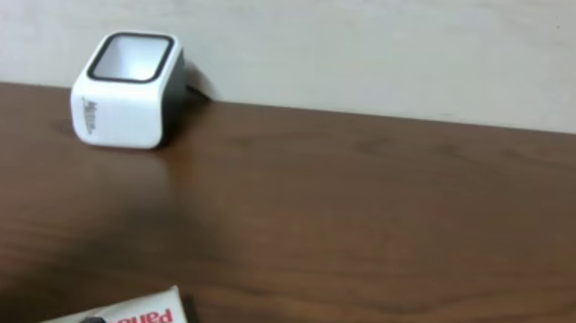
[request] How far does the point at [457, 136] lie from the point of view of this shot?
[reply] 54.4 centimetres
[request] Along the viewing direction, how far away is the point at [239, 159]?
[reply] 49.2 centimetres
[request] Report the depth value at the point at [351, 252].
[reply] 36.7 centimetres
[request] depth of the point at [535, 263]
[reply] 35.3 centimetres
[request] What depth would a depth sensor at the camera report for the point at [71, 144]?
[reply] 51.6 centimetres
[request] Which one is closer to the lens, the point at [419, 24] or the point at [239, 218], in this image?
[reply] the point at [239, 218]
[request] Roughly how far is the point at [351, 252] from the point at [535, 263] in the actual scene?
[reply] 14.4 centimetres
